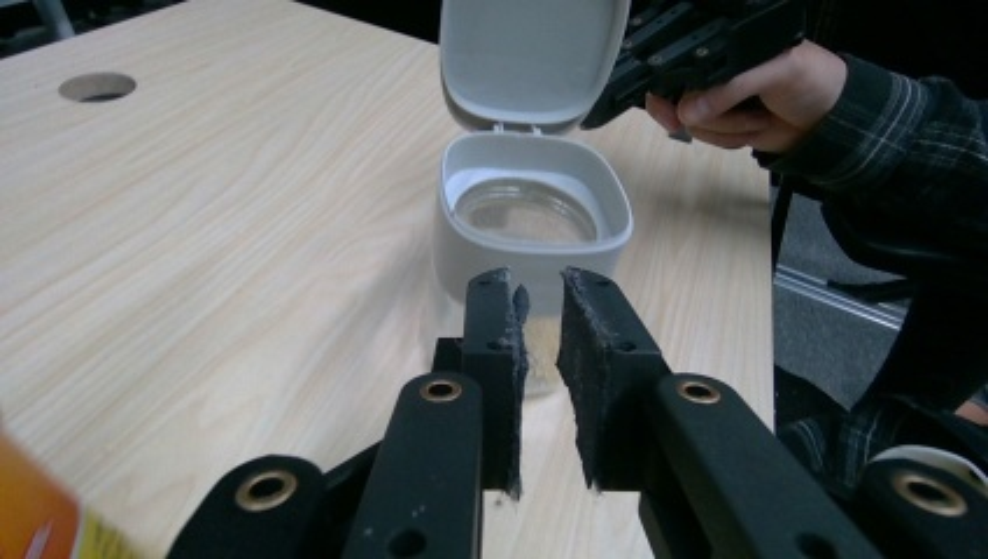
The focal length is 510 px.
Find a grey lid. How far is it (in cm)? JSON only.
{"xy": [525, 50], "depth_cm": 21.1}
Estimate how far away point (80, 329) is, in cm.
24.3
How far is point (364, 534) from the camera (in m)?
0.048
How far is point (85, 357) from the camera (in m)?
0.233
